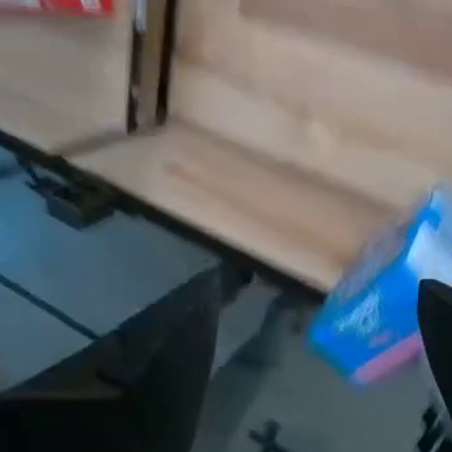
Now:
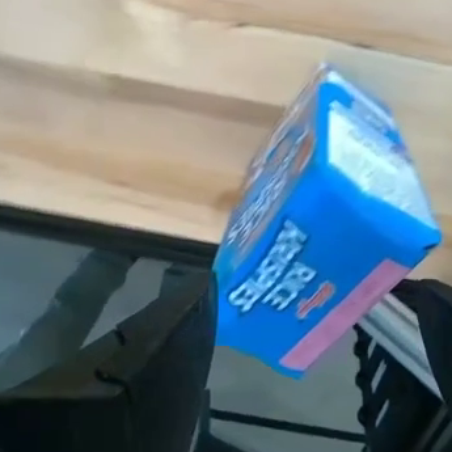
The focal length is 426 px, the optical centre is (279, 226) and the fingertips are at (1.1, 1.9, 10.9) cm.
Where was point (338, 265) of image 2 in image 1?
[400, 321]
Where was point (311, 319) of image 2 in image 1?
[374, 346]
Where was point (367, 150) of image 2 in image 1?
[437, 254]
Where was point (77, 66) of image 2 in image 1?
[268, 153]
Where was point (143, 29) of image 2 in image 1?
[319, 142]
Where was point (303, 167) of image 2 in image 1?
[390, 257]
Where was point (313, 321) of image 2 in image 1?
[379, 351]
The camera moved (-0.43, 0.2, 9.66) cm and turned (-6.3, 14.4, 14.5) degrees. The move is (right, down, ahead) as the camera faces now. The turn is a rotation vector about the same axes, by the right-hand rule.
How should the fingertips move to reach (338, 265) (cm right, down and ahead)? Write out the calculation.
Match in image 1: (400, 321)
Lens distortion: small
Without the rotation = (400, 321) rotated by (6.3, -14.4, -14.5) degrees = (303, 252)
Disparity in x = 303 − 338 = -35 px
Pixels from centre = 303 − 279 = 24 px
Depth = (focal length × move right − pixels from centre × move ahead) ÷ disparity = (426 × (-0.43) − 24 × 9.66) ÷ (-35) = (-183.18 − 231.84) ÷ (-35) = -415.02 ÷ (-35) = 11.9 cm
Right of the camera = (x − centre x) × depth ÷ focal length = (338 − 279) × 11.9 ÷ 426 = 1.6 cm
Down from the camera = (y − centre y) × depth ÷ focal length = (265 − 226) × 11.9 ÷ 426 = 1.1 cm
Offset = (right, down, depth) − fingertips = (1.6, 1.1, 11.9) − (1.1, 1.9, 10.9) = (0.5, -0.8, 1.0) cm
Is that point where the fingertips would close? maybe
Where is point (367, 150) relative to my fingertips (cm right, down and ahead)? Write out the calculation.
Match in image 1: (437, 254)
Lens distortion: small
Without the rotation = (437, 254) rotated by (6.3, -14.4, -14.5) degrees = (321, 182)
Disparity in x = 321 − 367 = -46 px
Pixels from centre = 321 − 279 = 42 px
Depth = (focal length × move right − pixels from centre × move ahead) ÷ disparity = (426 × (-0.43) − 42 × 9.66) ÷ (-46) = (-183.18 − 405.72) ÷ (-46) = -588.9 ÷ (-46) = 12.8 cm
Right of the camera = (x − centre x) × depth ÷ focal length = (367 − 279) × 12.8 ÷ 426 = 2.6 cm
Down from the camera = (y − centre y) × depth ÷ focal length = (150 − 226) × 12.8 ÷ 426 = -2.3 cm
Offset = (right, down, depth) − fingertips = (2.6, -2.3, 12.8) − (1.1, 1.9, 10.9) = (1.5, -4.2, 1.9) cm
Is that point where the fingertips would close? no
